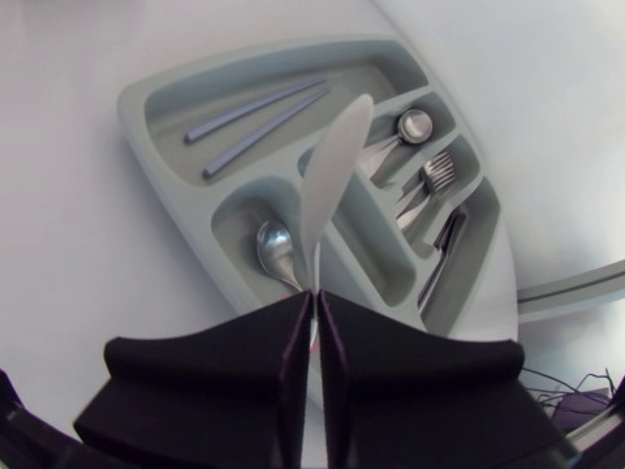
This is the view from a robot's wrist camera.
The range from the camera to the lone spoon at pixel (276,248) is 18.7 centimeters.
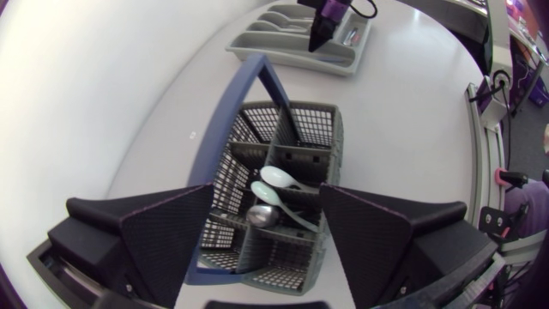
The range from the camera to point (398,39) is 39.8 centimeters.
